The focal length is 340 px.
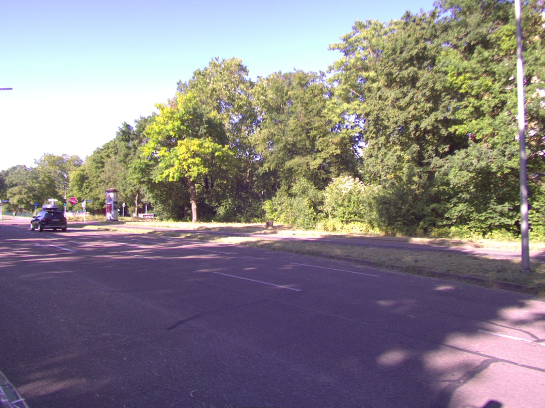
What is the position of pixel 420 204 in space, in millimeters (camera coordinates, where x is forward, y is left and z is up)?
(20380, -8717, 1)

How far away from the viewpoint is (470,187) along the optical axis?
17.7 m

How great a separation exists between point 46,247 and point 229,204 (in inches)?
982

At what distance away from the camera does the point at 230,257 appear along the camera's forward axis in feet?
39.4

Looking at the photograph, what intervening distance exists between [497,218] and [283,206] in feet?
58.1

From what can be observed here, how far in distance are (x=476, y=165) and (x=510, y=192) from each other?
307 cm

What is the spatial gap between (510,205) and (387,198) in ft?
17.0

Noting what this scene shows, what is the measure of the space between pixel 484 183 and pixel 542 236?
3109 mm

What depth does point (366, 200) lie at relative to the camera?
70.3 feet

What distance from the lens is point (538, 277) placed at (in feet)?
25.8

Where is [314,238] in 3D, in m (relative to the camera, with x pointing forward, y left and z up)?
(18.86, -2.31, -1.87)

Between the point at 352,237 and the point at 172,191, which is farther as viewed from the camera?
the point at 172,191

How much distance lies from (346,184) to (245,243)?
11.5 meters

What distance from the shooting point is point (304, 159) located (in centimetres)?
3068

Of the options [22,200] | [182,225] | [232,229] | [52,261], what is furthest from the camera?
[22,200]

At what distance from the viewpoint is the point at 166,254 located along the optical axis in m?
12.5

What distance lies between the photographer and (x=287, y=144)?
3106 cm

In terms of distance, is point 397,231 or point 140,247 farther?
point 397,231

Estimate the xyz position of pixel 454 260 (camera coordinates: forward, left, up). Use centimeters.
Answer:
(1001, -525, -159)

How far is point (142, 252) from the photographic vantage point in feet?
42.6

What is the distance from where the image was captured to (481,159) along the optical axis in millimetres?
15622

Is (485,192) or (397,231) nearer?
(485,192)

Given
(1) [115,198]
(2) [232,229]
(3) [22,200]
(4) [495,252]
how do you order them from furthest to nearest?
(3) [22,200]
(1) [115,198]
(2) [232,229]
(4) [495,252]
